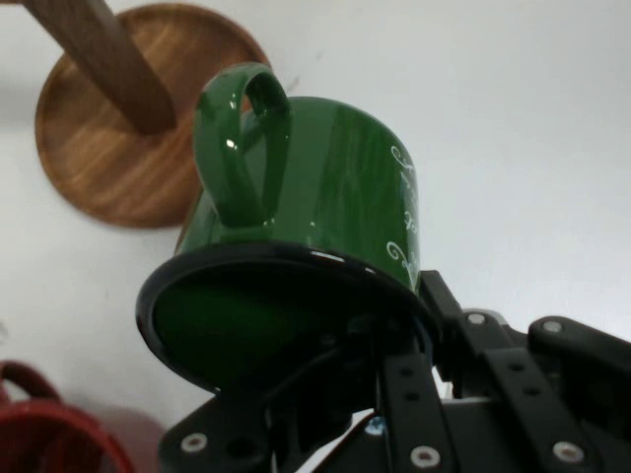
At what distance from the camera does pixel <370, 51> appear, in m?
about 0.377 meters
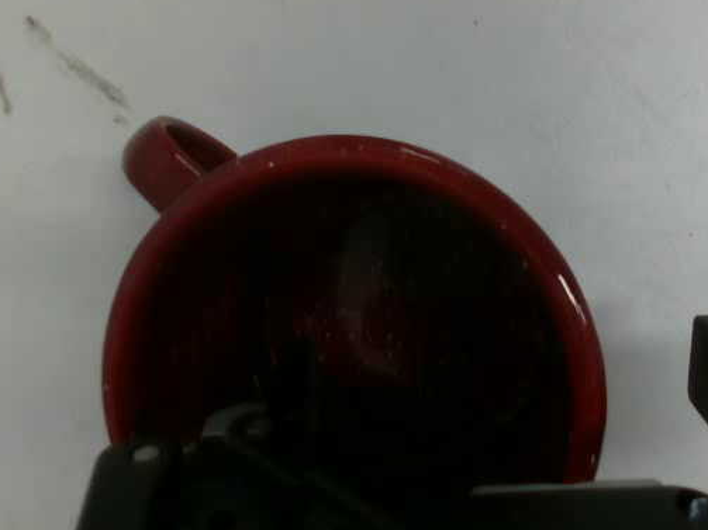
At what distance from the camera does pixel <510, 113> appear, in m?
about 0.243 meters
